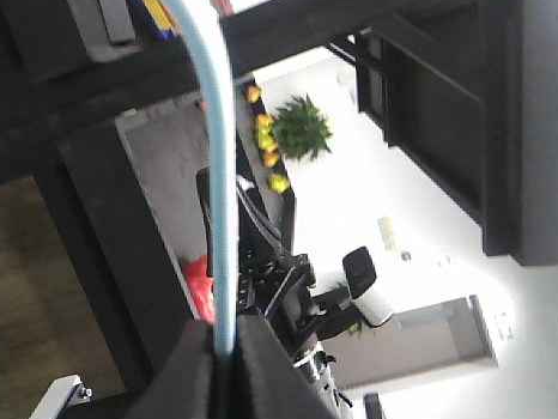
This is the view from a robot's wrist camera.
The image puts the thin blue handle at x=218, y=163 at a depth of 9.4 cm.
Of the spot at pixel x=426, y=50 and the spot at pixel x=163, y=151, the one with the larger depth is the spot at pixel x=163, y=151.
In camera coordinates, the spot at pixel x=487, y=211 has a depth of 89.3 cm.
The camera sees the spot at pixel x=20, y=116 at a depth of 89.6 cm.
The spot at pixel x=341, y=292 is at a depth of 54.1 cm.
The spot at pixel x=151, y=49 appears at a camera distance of 87.1 cm.
